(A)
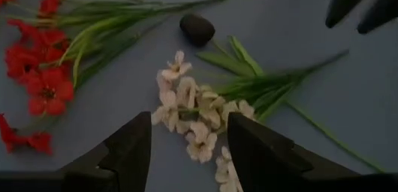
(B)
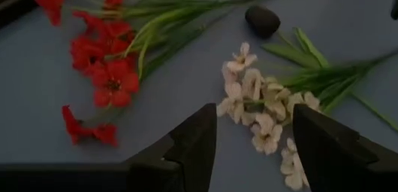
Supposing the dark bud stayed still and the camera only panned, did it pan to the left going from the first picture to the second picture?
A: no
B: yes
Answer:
B
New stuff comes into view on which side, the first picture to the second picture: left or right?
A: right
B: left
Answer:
B
